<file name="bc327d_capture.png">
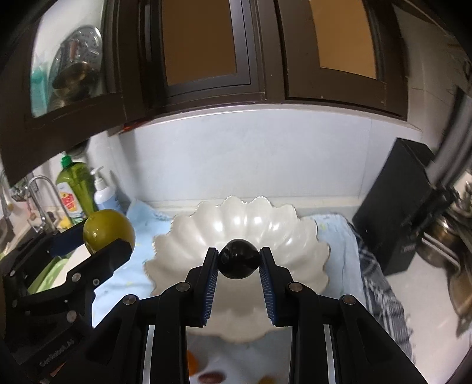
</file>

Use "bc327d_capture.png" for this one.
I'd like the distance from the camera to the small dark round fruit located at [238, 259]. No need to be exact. Close to 110 mm.
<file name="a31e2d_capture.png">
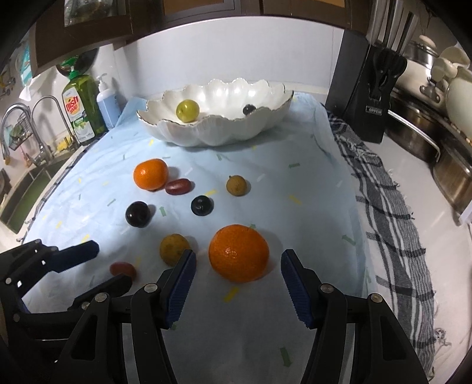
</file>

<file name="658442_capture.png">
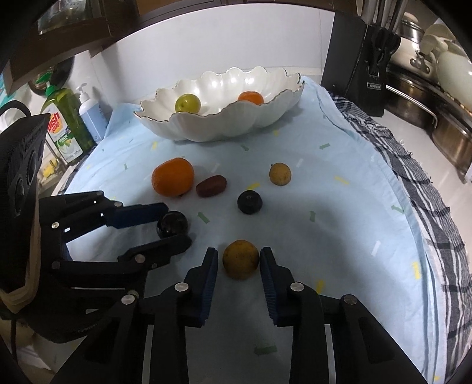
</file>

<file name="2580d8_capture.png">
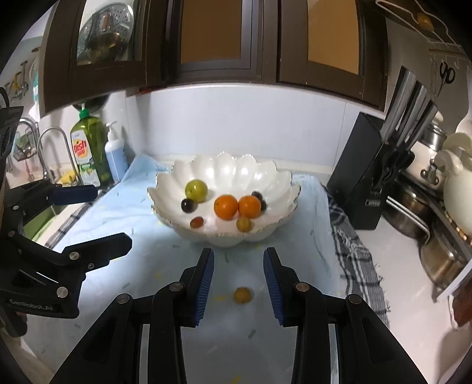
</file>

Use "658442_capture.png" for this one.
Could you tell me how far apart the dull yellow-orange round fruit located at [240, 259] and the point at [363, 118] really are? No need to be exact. Roughly 334 mm in a straight line.
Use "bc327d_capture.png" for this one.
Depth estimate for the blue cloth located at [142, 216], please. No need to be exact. I'd say 420 mm.
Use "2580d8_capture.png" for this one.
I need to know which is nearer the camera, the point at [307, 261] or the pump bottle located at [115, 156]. the point at [307, 261]
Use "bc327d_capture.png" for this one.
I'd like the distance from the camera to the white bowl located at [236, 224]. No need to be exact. It's roughly 372 mm from the lens.
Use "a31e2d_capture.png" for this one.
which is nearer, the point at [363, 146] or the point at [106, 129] It looks like the point at [363, 146] is nearer.
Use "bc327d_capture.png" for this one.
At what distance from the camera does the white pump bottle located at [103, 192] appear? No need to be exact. Close to 353 mm.
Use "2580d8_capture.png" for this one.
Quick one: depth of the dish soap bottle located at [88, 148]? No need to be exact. About 355 mm from the camera.
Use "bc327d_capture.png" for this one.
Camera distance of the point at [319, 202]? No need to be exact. Somewhere near 380 mm.
